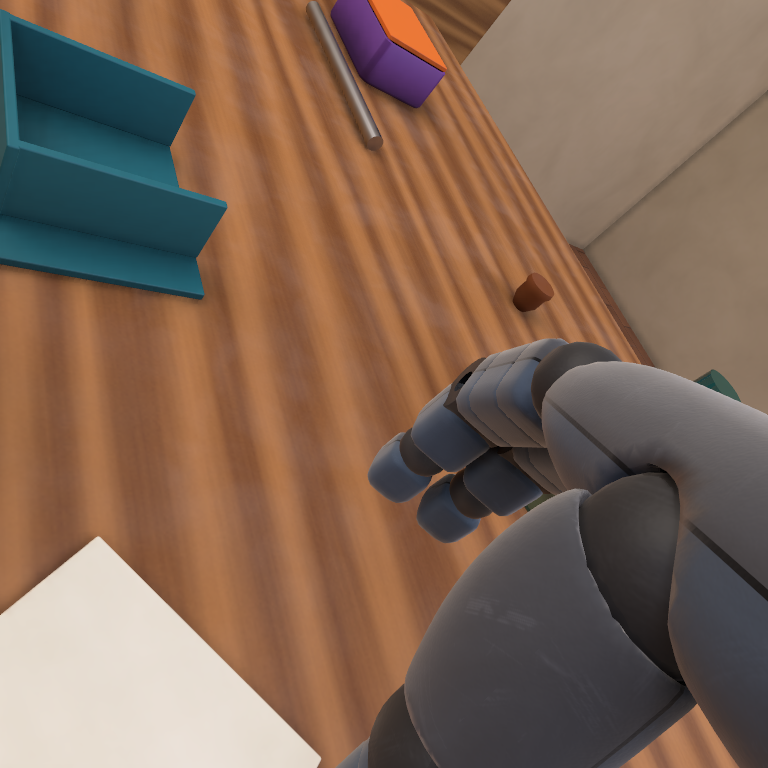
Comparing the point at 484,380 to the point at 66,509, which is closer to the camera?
the point at 484,380

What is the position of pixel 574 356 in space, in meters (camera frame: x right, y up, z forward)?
(0.035, 0.005, 0.113)

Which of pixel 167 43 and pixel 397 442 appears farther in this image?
pixel 167 43

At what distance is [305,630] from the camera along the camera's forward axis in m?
0.27

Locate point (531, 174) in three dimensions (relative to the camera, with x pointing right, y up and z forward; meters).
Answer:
(0.662, 0.940, 2.792)

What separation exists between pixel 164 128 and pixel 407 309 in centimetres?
19.9

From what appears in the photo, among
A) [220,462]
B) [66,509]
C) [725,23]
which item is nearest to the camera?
[66,509]

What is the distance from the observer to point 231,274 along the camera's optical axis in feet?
1.19

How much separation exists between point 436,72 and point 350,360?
442 millimetres

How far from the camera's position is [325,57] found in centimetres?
63.7

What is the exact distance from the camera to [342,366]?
378 mm

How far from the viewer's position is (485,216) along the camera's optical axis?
26.00 inches

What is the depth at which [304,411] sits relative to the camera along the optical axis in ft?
1.11

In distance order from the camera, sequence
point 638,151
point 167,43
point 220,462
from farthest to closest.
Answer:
point 638,151 > point 167,43 > point 220,462

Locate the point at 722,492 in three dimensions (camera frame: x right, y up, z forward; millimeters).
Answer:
(33, -11, 61)

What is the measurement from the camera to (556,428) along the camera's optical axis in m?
0.10

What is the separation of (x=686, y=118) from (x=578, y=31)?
88.8 cm

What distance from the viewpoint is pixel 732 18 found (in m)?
2.40

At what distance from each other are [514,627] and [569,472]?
3.0cm

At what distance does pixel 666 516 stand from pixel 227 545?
0.23 m

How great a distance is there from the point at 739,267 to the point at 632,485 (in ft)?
10.65

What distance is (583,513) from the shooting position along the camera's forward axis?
0.07m

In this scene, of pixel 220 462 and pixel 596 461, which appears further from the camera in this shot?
pixel 220 462
